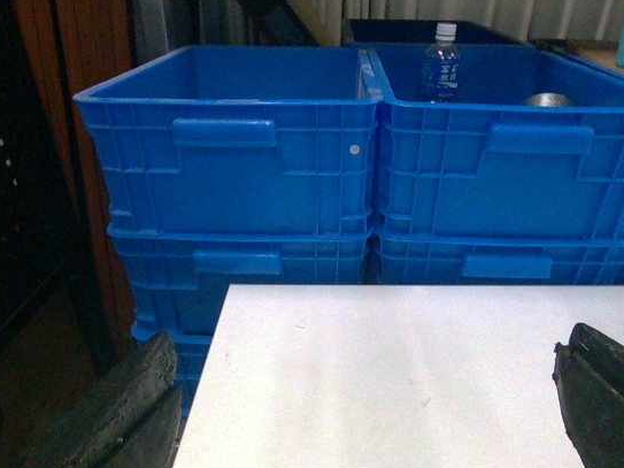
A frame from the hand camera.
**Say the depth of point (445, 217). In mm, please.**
523 mm

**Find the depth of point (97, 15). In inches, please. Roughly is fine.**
32 in

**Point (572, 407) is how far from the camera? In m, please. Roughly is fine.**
0.10 m

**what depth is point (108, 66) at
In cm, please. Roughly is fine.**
84 cm

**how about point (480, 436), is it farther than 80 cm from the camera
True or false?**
False

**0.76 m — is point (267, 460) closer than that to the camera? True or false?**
True

